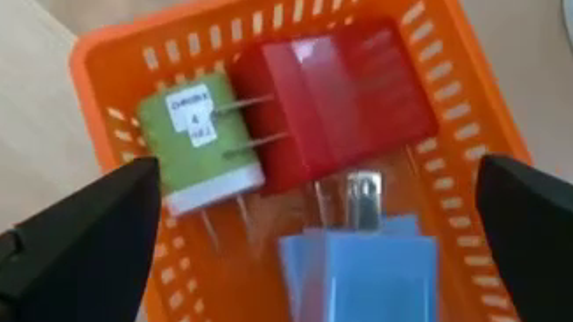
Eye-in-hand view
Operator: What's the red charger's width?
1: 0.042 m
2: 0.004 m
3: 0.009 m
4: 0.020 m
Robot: 1
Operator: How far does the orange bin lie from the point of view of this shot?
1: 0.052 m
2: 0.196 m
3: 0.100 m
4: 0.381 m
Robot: 2
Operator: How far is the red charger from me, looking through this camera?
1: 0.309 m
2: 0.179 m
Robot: 2
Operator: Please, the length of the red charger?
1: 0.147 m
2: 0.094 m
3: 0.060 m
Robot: 3
